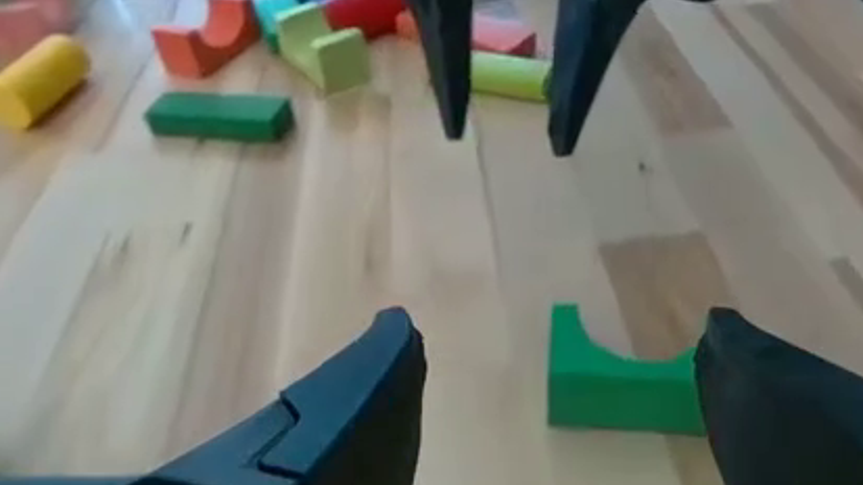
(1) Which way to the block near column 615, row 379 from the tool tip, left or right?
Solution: right
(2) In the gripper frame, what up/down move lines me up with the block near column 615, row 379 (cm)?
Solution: 5.8 cm down
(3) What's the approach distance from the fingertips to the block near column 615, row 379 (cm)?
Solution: approx. 8.0 cm
